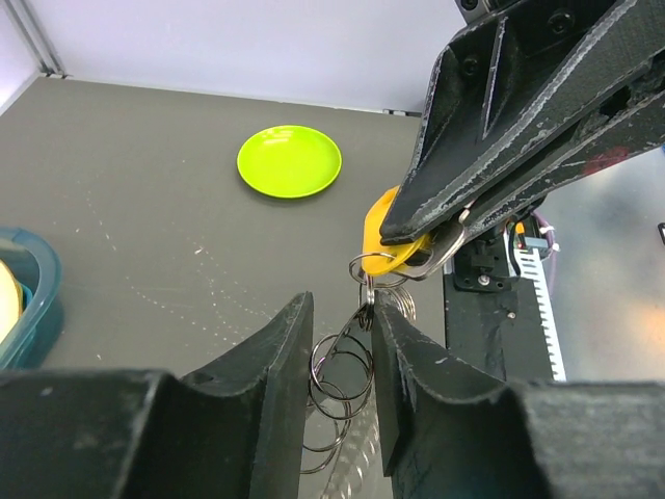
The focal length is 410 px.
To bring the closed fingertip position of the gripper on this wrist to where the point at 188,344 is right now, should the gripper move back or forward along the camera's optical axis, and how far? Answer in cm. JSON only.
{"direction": "forward", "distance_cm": 29.2}

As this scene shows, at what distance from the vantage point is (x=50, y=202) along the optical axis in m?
0.546

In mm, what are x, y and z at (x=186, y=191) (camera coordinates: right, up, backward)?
(-212, 82, -568)

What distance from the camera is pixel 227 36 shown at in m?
0.677

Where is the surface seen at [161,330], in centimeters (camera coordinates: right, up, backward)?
(-19.6, -8.9, -45.0)

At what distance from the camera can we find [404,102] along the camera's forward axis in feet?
2.449

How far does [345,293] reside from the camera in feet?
1.603

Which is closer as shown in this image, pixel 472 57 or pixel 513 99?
pixel 513 99

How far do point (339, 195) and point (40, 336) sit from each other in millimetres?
393

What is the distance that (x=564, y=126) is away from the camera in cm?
10.2

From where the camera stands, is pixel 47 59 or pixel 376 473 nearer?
pixel 376 473

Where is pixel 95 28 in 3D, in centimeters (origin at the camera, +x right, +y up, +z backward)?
(-42.1, 38.4, -69.5)

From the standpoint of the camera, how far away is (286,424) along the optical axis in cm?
8.2

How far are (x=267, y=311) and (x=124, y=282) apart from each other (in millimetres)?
177

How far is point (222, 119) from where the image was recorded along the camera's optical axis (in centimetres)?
66.4

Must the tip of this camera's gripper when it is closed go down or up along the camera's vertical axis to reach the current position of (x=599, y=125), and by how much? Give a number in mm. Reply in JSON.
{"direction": "up", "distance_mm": 52}

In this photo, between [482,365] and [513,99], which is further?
[482,365]

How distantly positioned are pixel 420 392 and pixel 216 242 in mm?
491

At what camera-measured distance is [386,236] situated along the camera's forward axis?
4.56 inches

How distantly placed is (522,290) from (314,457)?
0.312m

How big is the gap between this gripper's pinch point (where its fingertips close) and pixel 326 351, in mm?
308

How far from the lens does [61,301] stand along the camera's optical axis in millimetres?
463

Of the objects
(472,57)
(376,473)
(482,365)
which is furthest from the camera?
(482,365)

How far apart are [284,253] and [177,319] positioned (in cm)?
14.9

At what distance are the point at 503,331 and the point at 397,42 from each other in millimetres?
484

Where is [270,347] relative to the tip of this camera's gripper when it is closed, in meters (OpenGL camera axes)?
(-0.016, -0.003, 0.057)

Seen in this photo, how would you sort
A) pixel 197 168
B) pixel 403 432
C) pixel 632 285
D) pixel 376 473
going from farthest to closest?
pixel 197 168
pixel 632 285
pixel 376 473
pixel 403 432
